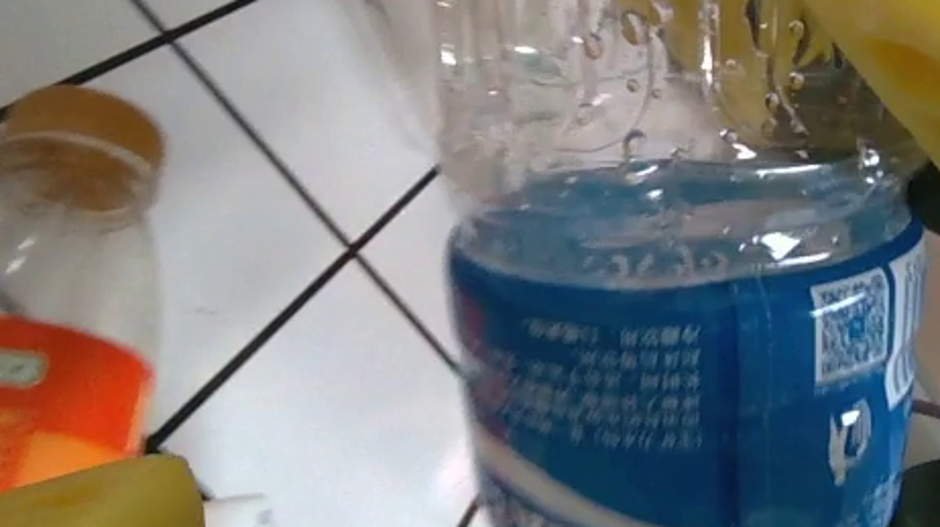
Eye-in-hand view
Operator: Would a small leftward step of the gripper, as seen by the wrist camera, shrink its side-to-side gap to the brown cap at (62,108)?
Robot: yes
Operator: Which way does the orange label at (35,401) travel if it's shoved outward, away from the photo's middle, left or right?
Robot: left
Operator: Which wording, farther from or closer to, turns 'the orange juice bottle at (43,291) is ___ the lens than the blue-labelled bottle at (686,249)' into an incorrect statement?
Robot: closer to
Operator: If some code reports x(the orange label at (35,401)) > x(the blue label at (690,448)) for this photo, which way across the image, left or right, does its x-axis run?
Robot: left
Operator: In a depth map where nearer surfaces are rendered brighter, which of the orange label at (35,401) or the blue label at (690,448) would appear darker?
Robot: the orange label
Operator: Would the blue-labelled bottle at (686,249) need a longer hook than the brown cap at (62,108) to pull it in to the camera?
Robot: no
